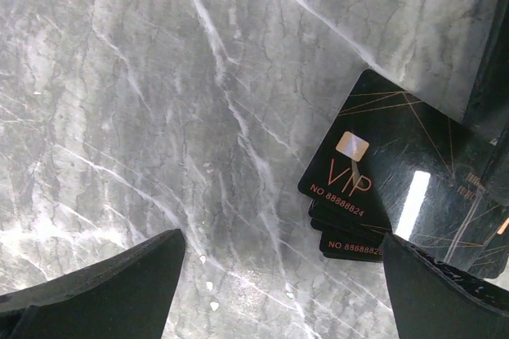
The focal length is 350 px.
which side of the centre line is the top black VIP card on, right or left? right
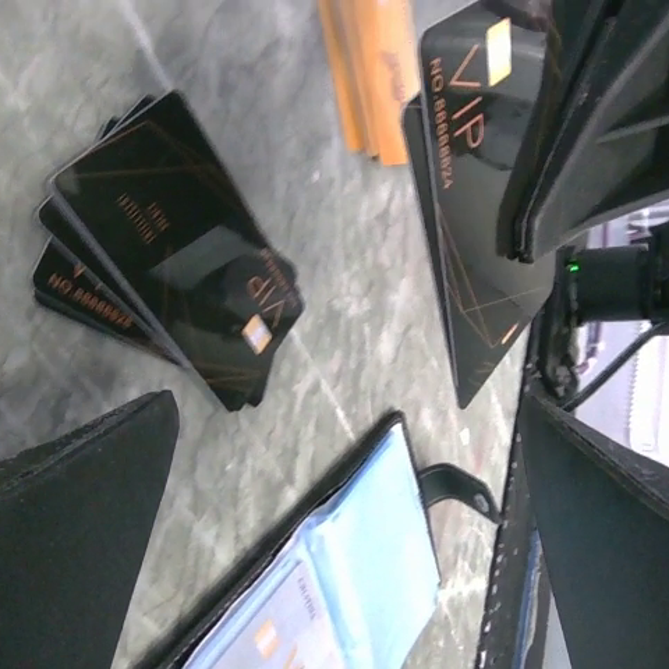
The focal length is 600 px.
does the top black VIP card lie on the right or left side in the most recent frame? left
